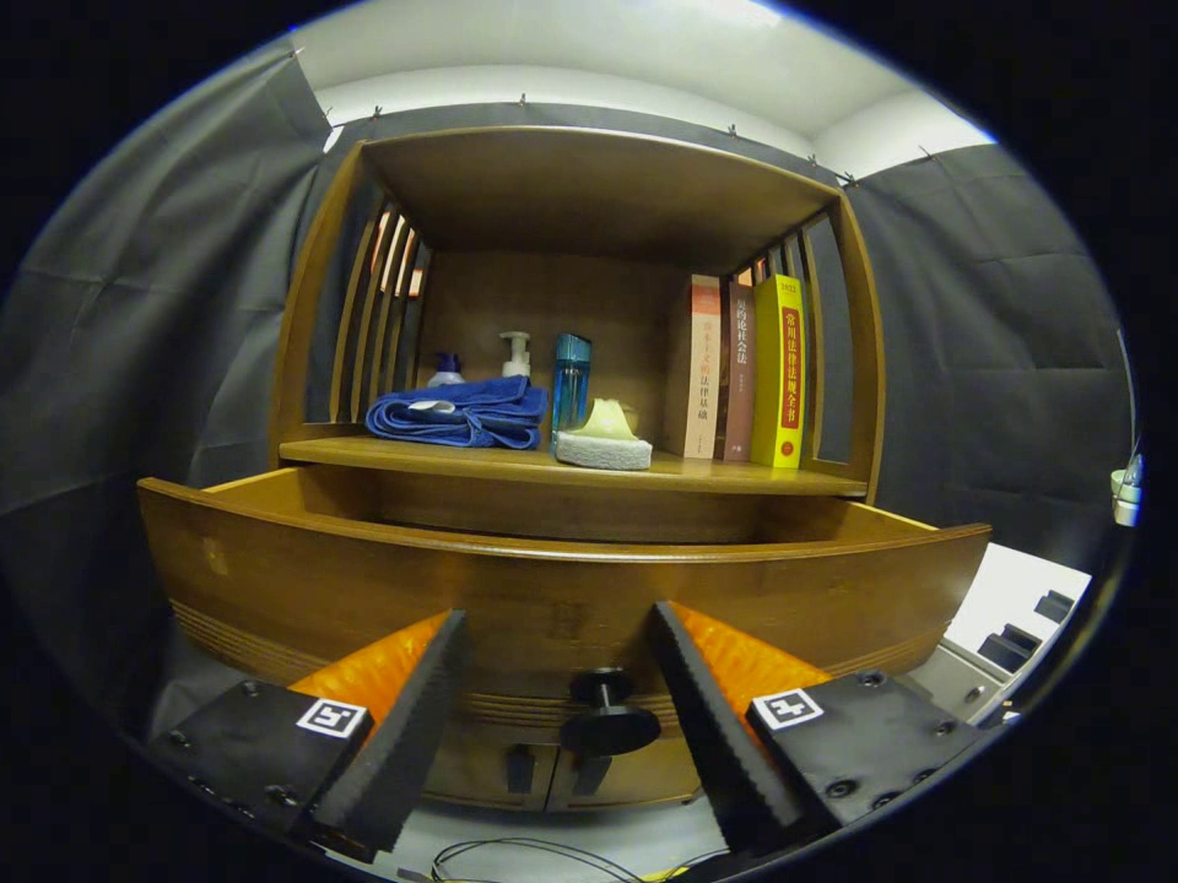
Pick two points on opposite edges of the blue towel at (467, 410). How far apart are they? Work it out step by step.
Actual span ≈ 19.1 cm
Opposite edges: (371, 407), (543, 413)
Span in pixels = √((543 − 371)² + (413 − 407)²) = 172 px
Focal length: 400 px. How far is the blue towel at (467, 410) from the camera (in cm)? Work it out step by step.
Depth = focal length × actual span / span in pixels = 400 × 19.1 / 172 = 44.4 cm
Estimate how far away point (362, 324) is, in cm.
44.0
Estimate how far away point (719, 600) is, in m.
0.146
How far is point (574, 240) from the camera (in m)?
0.575
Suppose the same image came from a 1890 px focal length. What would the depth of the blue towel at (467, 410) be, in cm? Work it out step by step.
Depth = focal length × actual span / span in pixels = 1890 × 19.1 / 172 = 209.9 cm
